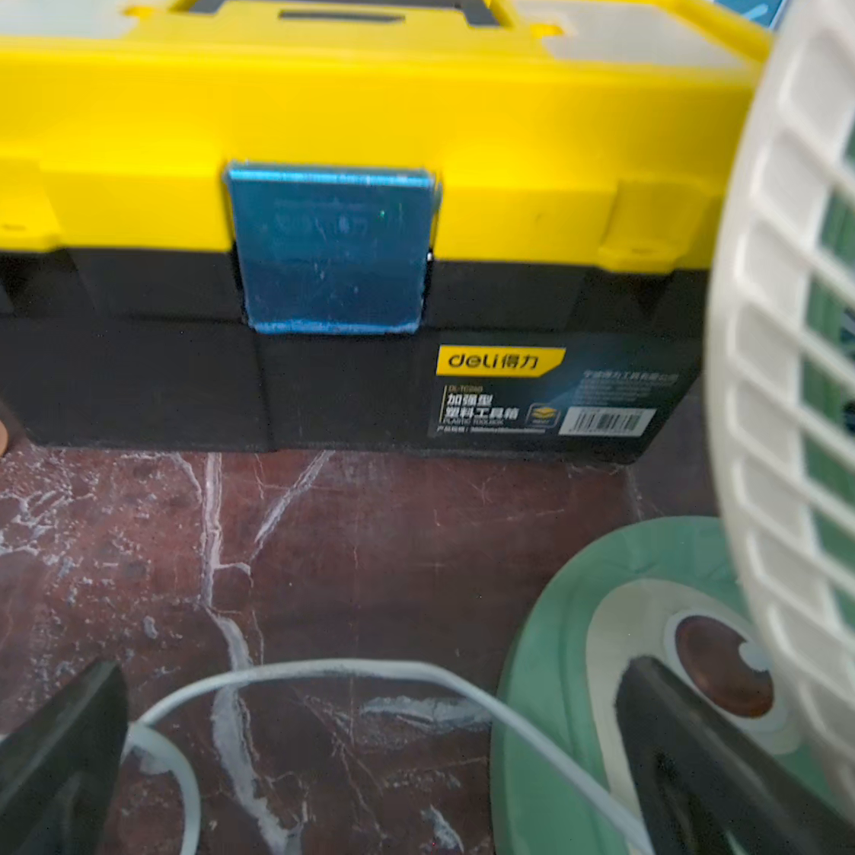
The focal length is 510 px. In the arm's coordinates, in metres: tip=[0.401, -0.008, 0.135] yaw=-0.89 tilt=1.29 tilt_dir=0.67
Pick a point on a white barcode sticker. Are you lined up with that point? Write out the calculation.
White barcode sticker: at (606, 420)
Where the gripper would land if it went straight down: (360, 825)
Offset right in the image ≈ 0.114 m
Offset up in the image ≈ 0.141 m
Image right, in the arm's axes = (cos(yaw), sin(yaw)) = (cos(-0.89), sin(-0.89)) = (0.629, -0.777)
Image up, in the arm's axes = (-sin(yaw), cos(yaw)) = (0.777, 0.629)
Move = offset right · image right + offset up · image up = 0.114 · (0.629, -0.777) + 0.141 · (0.777, 0.629) = (0.181, 0.000) m
Goal = tip + move = (0.401, -0.008) + (0.181, 0.000) = (0.582, -0.008) m
Distance to move = √(0.181² + 0.000²) = 0.181 m
Lined up (within 0.02 m)? 0.181 ≥ 0.02, so no
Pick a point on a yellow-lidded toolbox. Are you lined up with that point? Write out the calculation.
Yellow-lidded toolbox: at (145, 352)
Where the gripper would land if it went straight down: (360, 825)
Offset right in the image ≈ -0.096 m
Offset up in the image ≈ 0.132 m
Image right, in the arm's axes = (cos(yaw), sin(yaw)) = (cos(-0.89), sin(-0.89)) = (0.629, -0.777)
Image up, in the arm's axes = (-sin(yaw), cos(yaw)) = (0.777, 0.629)
Move = offset right · image right + offset up · image up = -0.096 · (0.629, -0.777) + 0.132 · (0.777, 0.629) = (0.042, 0.158) m
Goal = tip + move = (0.401, -0.008) + (0.042, 0.158) = (0.443, 0.150) m
Distance to move = √(0.042² + 0.158²) = 0.163 m
Lined up (within 0.02 m)? 0.163 ≥ 0.02, so no
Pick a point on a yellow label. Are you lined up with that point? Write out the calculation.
Yellow label: at (499, 360)
Where the gripper would land if it went straight down: (360, 825)
Offset right in the image ≈ 0.054 m
Offset up in the image ≈ 0.139 m
Image right, in the arm's axes = (cos(yaw), sin(yaw)) = (cos(-0.89), sin(-0.89)) = (0.629, -0.777)
Image up, in the arm's axes = (-sin(yaw), cos(yaw)) = (0.777, 0.629)
Move = offset right · image right + offset up · image up = 0.054 · (0.629, -0.777) + 0.139 · (0.777, 0.629) = (0.142, 0.045) m
Goal = tip + move = (0.401, -0.008) + (0.142, 0.045) = (0.543, 0.037) m
Distance to move = √(0.142² + 0.045²) = 0.149 m
Lined up (within 0.02 m)? 0.149 ≥ 0.02, so no
